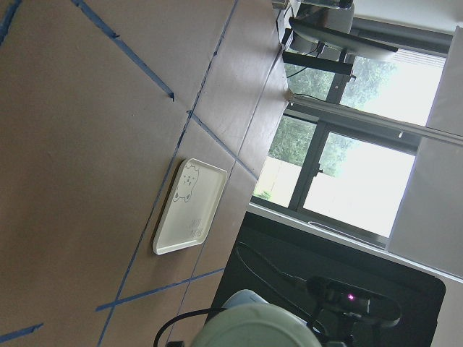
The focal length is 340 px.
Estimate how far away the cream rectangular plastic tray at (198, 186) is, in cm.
84.2
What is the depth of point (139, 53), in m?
0.477
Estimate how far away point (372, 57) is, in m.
1.044
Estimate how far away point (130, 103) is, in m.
0.494
